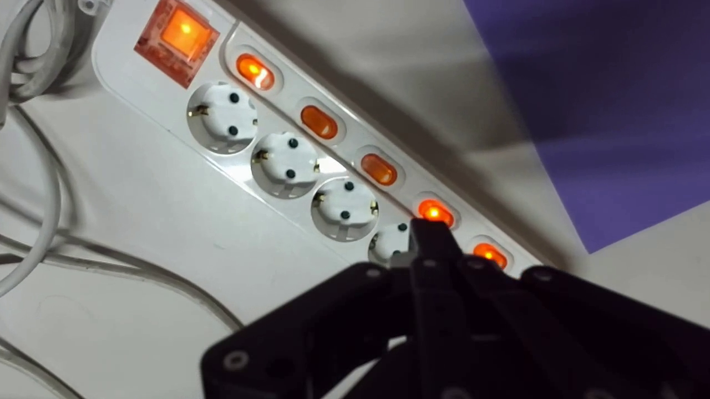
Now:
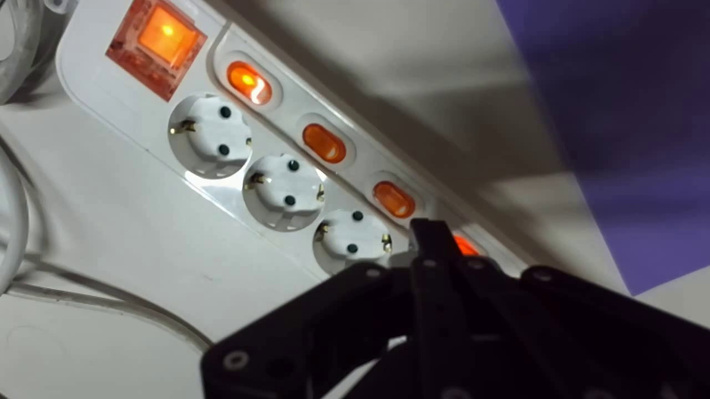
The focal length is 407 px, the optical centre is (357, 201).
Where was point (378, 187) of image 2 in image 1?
[365, 159]
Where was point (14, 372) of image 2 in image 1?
[45, 338]
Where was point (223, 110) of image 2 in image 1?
[232, 95]
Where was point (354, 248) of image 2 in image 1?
[346, 215]
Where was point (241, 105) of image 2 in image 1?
[248, 91]
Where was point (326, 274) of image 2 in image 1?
[323, 237]
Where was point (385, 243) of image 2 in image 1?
[373, 209]
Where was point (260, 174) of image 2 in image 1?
[265, 151]
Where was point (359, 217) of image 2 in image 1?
[350, 187]
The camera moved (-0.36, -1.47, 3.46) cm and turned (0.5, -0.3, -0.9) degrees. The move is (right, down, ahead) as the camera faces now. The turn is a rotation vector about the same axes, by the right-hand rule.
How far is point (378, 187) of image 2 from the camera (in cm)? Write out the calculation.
In image 1: (365, 159)
Lens distortion: small
With the camera's turn undone = (365, 159) rotated by (-0.5, 0.3, 0.9) degrees = (368, 163)
Shift in y = 163 − 187 = -24 px
Pixels from centre = 163 − 201 = -38 px
Depth = (focal length × move down − pixels from centre × move ahead) ÷ shift = (407 × (-1.47) − (-38) × 3.46) ÷ (-24) = (-598.29 − (-131.48)) ÷ (-24) = -466.81 ÷ (-24) = 19.5 cm
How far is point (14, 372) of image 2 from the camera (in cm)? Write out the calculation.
In image 1: (45, 338)
Lens distortion: small
With the camera's turn undone = (45, 338) rotated by (-0.5, 0.3, 0.9) degrees = (45, 337)
Shift in y = 337 − 372 = -35 px
Pixels from centre = 337 − 201 = 136 px
Depth = (focal length × move down − pixels from centre × move ahead) ÷ shift = (407 × (-1.47) − 136 × 3.46) ÷ (-35) = (-598.29 − 470.56) ÷ (-35) = -1068.85 ÷ (-35) = 30.5 cm
